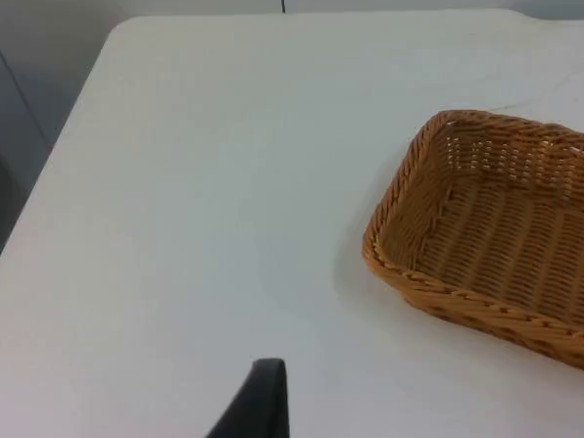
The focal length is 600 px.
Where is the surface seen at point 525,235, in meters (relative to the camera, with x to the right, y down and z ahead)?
(0.197, 0.014, 0.507)

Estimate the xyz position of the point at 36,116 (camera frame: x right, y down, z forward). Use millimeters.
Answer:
(-407, -164, 978)

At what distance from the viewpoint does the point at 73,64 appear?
89.9cm

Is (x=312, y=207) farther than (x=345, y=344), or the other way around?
(x=312, y=207)

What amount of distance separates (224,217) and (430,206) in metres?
0.187

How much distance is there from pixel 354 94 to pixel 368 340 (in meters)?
0.314

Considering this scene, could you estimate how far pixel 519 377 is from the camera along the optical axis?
1.404ft

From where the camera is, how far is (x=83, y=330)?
1.592ft

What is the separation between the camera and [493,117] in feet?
1.730

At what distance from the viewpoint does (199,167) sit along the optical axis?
0.609 m

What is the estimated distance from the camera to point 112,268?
0.526 m

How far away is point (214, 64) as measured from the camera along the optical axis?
73.4cm

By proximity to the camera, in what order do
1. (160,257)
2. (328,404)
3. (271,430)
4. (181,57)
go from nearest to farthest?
(271,430) → (328,404) → (160,257) → (181,57)

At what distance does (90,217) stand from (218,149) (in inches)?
5.63

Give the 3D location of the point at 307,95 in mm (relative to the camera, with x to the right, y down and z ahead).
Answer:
(17, -138, 676)

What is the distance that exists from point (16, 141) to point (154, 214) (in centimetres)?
57.5

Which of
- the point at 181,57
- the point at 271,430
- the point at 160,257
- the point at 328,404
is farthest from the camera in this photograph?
the point at 181,57

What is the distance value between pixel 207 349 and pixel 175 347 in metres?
0.025

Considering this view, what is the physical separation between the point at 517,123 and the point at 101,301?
0.382 metres

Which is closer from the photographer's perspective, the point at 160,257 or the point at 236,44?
the point at 160,257

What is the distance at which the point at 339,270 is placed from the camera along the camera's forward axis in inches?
19.89

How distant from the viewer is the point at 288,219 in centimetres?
55.0

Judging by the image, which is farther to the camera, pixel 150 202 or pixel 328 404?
pixel 150 202
